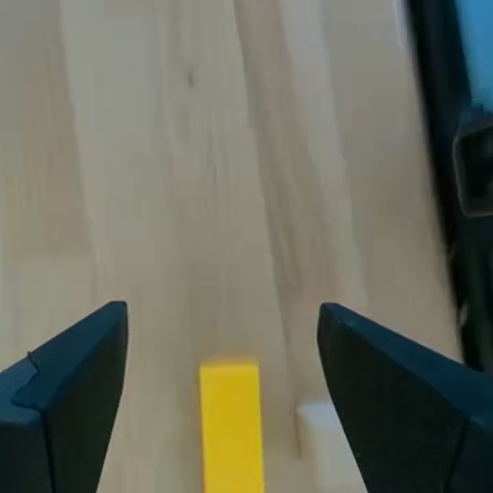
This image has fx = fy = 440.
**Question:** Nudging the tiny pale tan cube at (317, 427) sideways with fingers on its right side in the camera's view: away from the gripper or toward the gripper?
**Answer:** toward the gripper

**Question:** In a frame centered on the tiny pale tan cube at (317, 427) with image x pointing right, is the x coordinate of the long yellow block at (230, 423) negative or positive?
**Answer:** negative

